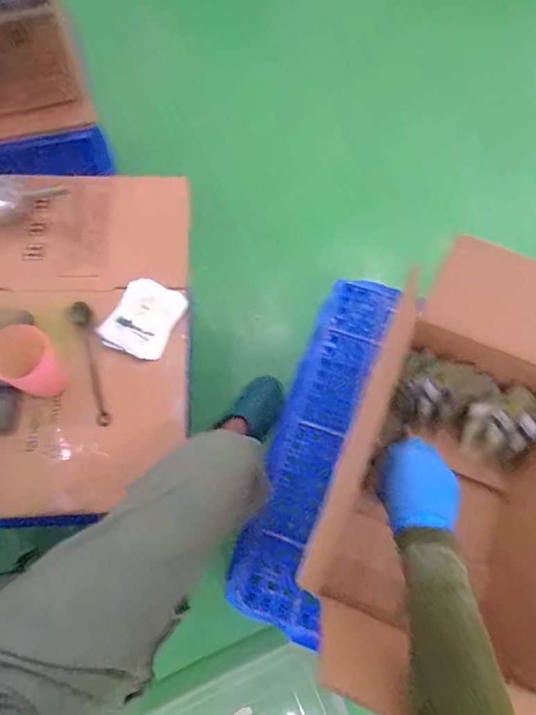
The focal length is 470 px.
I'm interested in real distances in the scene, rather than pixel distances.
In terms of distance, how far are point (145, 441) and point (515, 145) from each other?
1.915m

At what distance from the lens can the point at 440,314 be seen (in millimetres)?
640

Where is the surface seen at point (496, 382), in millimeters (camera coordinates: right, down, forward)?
(320, 36, 661)

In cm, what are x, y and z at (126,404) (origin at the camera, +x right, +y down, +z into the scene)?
(-21.9, 7.2, 72.6)

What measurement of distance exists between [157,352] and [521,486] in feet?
1.888

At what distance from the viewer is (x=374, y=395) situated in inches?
26.46

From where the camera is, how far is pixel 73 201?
80.7 cm

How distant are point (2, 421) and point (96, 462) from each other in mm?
153

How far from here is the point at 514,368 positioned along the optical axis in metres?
0.644

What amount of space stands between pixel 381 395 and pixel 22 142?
836 mm

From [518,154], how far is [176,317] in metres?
1.705

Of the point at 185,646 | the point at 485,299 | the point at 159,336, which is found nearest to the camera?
the point at 485,299

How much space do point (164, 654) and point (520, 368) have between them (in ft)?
2.757

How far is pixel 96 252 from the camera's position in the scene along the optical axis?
2.627ft

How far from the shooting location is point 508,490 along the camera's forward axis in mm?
671

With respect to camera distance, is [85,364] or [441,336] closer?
[441,336]

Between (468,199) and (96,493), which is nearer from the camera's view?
(96,493)

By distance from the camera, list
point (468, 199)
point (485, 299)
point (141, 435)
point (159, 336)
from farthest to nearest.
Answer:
point (468, 199) > point (159, 336) > point (141, 435) > point (485, 299)

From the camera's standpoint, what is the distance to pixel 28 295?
779mm

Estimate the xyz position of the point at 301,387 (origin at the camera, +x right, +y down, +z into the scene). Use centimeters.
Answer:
(5.6, 5.0, 77.9)

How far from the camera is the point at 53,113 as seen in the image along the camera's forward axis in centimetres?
95.5

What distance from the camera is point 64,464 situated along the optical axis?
0.684m

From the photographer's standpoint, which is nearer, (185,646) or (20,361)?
(20,361)
